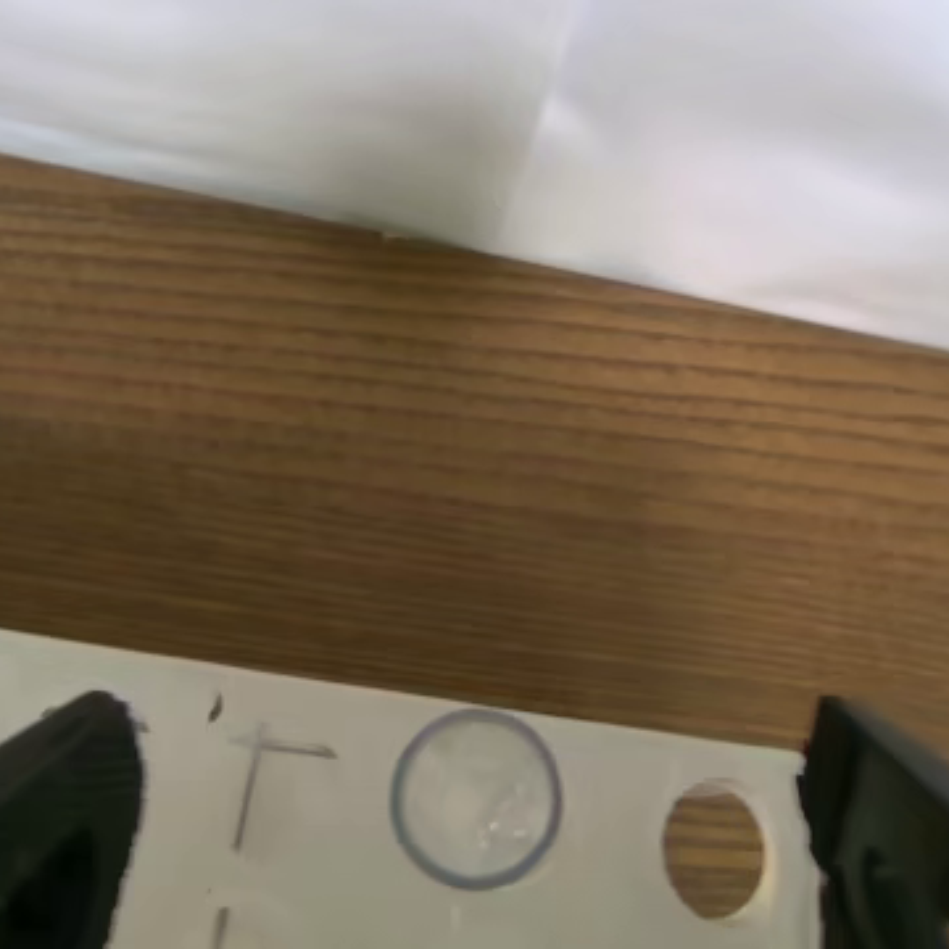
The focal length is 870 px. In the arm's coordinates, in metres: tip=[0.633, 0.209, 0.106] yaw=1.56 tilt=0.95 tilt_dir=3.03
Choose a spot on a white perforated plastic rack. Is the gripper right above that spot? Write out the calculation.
White perforated plastic rack: at (264, 776)
Spot straight below the gripper: (400, 818)
Error right in the image ≈ -0.031 m
Error up in the image ≈ 0.008 m
Image right, in the arm's axes = (cos(yaw), sin(yaw)) = (cos(1.56), sin(1.56)) = (0.011, 1.000)
Image up, in the arm's axes = (-sin(yaw), cos(yaw)) = (-1.000, 0.011)
Move = error right × image right + error up × image up = -0.031 × (0.011, 1.000) + 0.008 × (-1.000, 0.011) = (-0.008, -0.031) m
New position = tip + move = (0.633, 0.209) + (-0.008, -0.031) = (0.625, 0.178) m
Distance to move = √((-0.008)² + (-0.031)²) = 0.032 m
Lined up (within 0.02 m)? 0.032 ≥ 0.02, so no
